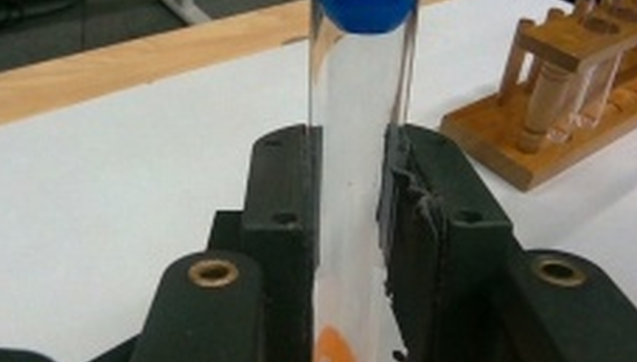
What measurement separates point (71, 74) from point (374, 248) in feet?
1.340

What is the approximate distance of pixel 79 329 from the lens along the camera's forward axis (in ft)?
0.820

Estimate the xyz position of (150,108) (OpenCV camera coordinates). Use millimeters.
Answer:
(-107, -46, 379)

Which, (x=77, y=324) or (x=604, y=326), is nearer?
(x=604, y=326)

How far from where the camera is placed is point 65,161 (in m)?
0.331

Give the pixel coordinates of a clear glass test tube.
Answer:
(360, 169)

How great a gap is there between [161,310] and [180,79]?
362 millimetres

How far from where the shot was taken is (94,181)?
12.66 inches

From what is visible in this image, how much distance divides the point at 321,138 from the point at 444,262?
0.071 ft

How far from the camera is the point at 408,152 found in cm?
8.8

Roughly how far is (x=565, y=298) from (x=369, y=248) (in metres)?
0.028

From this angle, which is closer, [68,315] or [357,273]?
[357,273]

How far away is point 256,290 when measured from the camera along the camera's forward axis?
2.68 inches

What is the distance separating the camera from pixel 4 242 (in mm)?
282

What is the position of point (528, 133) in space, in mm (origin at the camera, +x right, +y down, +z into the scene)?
(119, -27, 351)

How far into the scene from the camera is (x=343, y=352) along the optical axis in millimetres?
95

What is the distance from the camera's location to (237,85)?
411 mm

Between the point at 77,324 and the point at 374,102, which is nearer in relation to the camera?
the point at 374,102
